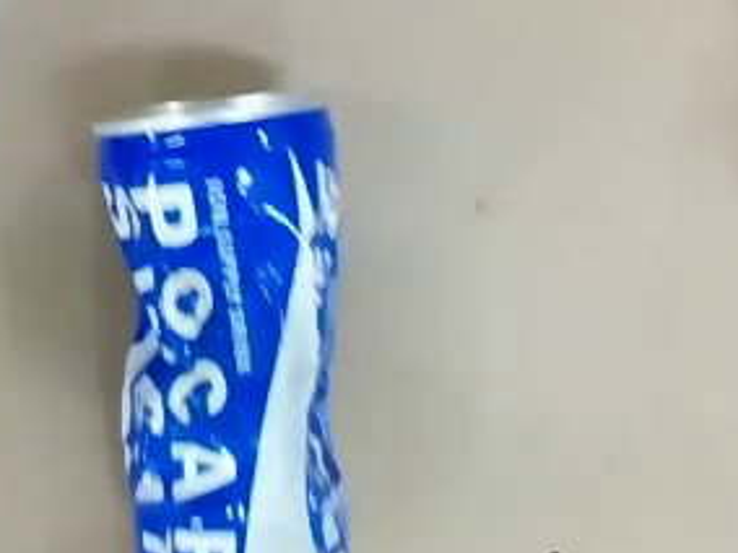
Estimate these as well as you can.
The camera is separated from the spot at pixel 128,214 by 18.5 cm.
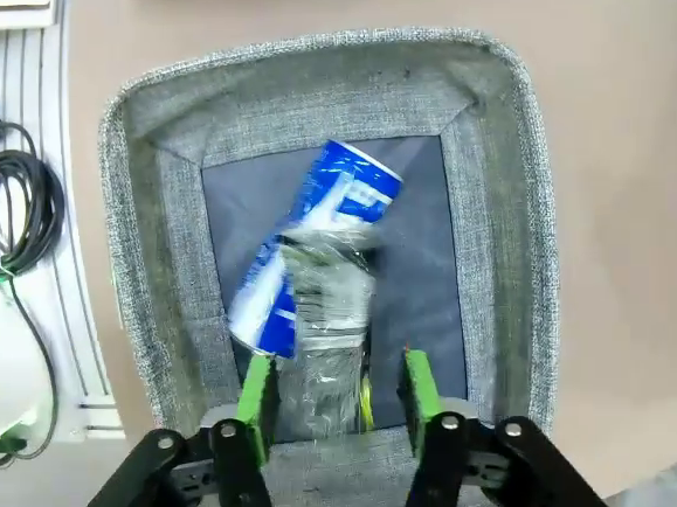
The camera is separated from the silvery can at 325,307 by 22.4 cm.
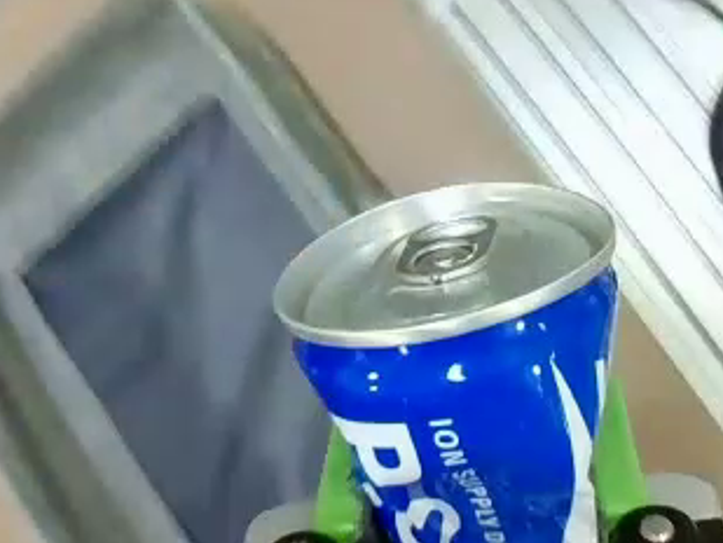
The camera is separated from the spot at pixel 504,403 by 11.4 cm.
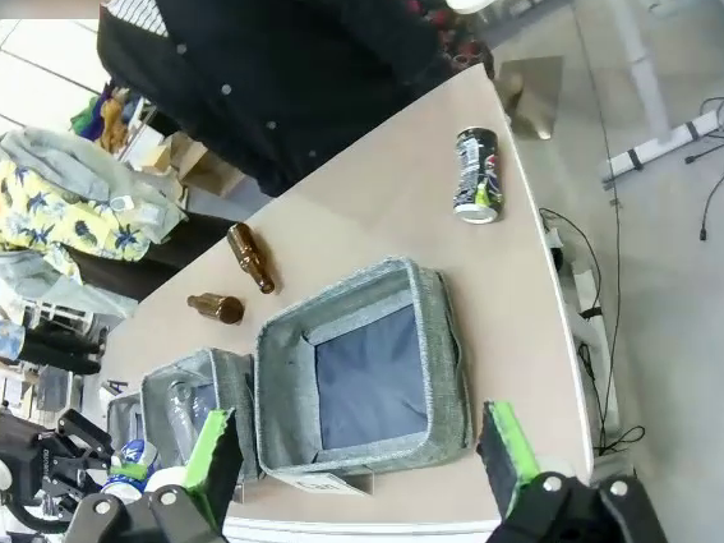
The camera is separated from the spot at pixel 681,21 by 118.7 cm.
